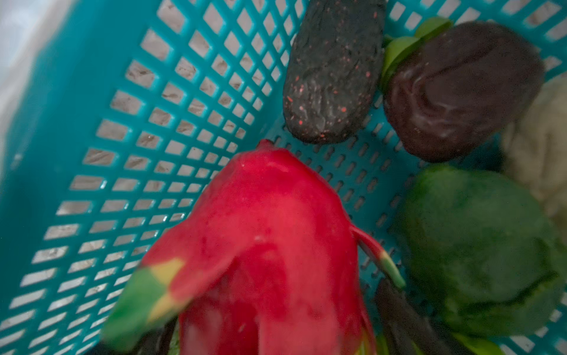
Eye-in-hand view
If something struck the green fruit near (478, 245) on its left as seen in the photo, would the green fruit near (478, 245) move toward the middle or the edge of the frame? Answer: the edge
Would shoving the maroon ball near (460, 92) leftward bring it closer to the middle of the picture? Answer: yes
